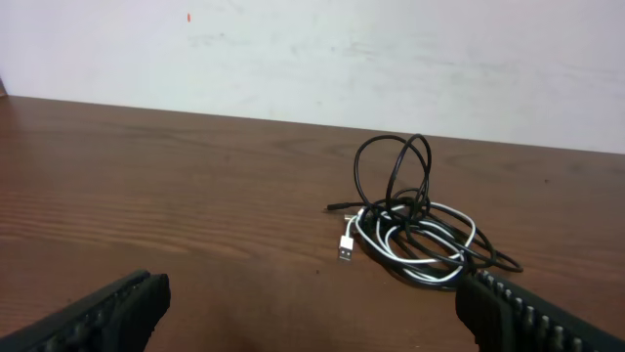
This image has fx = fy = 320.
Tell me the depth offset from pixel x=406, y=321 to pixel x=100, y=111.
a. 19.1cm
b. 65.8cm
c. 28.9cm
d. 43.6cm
c. 28.9cm
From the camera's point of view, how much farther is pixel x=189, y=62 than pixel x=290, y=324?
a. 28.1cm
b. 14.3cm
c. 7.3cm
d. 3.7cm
a. 28.1cm
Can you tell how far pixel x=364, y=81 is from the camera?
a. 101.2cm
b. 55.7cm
b. 55.7cm
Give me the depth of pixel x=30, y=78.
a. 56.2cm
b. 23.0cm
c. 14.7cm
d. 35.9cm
a. 56.2cm
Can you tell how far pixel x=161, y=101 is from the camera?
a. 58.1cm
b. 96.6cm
a. 58.1cm
